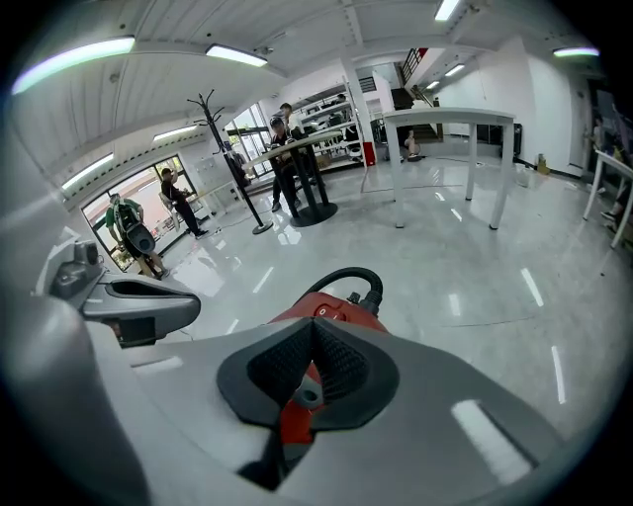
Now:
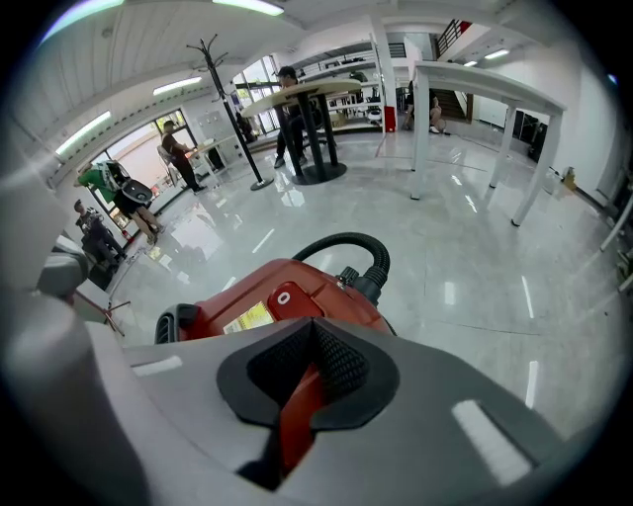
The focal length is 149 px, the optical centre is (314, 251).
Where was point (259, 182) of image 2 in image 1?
[260, 226]
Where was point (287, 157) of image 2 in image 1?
[283, 201]
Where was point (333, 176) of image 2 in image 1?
[327, 215]
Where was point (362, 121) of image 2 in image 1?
[345, 158]
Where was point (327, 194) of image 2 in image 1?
[324, 233]
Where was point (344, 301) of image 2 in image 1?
[355, 310]
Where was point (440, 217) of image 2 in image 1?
[423, 239]
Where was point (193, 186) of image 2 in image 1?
[194, 230]
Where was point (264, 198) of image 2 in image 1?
[265, 240]
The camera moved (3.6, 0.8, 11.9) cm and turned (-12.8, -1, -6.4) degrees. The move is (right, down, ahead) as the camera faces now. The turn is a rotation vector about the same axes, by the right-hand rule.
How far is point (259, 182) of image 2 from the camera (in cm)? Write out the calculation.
Same point in image 1: (260, 226)
Lens distortion: small
Corrected for the turn = (260, 226) rotated by (12.8, 1, 6.4) degrees = (264, 184)
Disparity in x = 264 − 259 = 5 px, too small to triangulate
Depth by eye ≈ 147.9 cm
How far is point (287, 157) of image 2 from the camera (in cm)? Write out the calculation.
Same point in image 1: (283, 201)
Lens distortion: too large to triangulate
Depth by eye ≈ 208.0 cm
